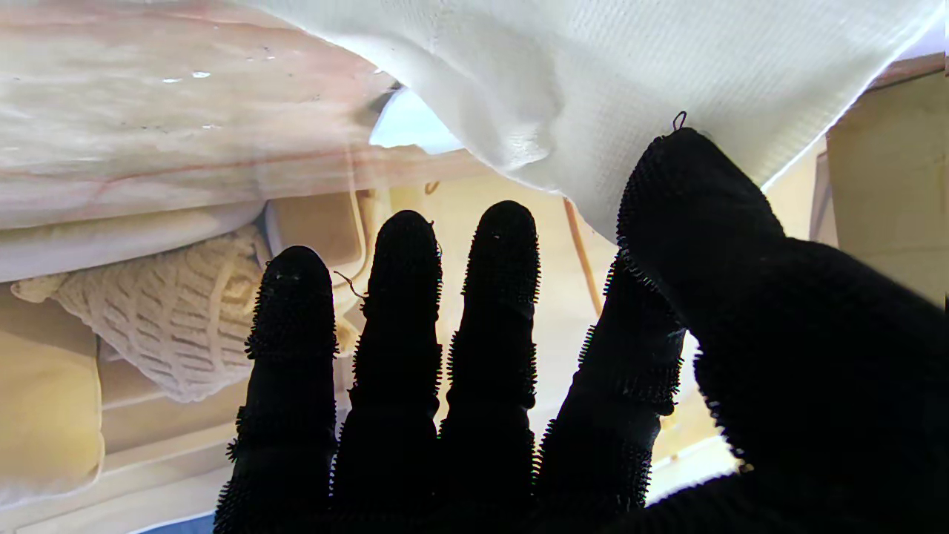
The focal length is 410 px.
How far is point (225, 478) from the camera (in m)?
0.385
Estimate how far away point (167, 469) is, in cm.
37.0
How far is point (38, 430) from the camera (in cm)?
34.4
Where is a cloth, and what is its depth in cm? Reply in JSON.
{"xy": [166, 302], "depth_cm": 42.0}
